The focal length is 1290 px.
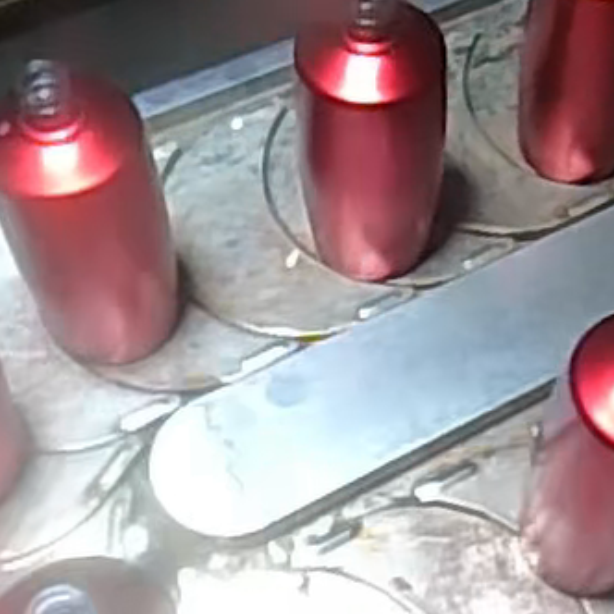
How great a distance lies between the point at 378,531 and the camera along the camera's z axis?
2.289 feet

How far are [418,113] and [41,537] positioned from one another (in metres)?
0.30

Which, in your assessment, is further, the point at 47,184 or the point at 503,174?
the point at 503,174

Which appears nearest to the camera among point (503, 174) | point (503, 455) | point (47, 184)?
point (47, 184)

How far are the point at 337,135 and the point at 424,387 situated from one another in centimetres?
15.2

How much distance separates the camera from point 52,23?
5.704 feet

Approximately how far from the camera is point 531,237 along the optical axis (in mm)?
792

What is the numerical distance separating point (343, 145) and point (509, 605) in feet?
0.86

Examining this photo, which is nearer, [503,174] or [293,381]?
[293,381]

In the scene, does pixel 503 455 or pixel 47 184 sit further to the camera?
pixel 503 455

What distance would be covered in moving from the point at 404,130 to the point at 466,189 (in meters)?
0.14

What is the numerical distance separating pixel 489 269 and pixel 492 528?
165 mm

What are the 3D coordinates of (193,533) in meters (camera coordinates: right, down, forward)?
(-0.059, 0.119, 0.691)

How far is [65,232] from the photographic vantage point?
66.7cm

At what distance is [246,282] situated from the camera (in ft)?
2.58

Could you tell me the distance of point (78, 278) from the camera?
0.70 metres

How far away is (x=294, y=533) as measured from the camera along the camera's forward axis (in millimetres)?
705

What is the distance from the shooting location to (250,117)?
2.794 ft

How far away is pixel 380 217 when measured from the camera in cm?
74.3

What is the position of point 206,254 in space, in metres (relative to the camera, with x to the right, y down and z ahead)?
(-0.061, -0.032, 0.797)

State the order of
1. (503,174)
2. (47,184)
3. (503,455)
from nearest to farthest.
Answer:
1. (47,184)
2. (503,455)
3. (503,174)

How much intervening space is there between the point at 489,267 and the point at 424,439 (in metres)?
0.13

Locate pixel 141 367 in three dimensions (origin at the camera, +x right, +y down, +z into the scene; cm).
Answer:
(-9.5, 3.4, 75.9)
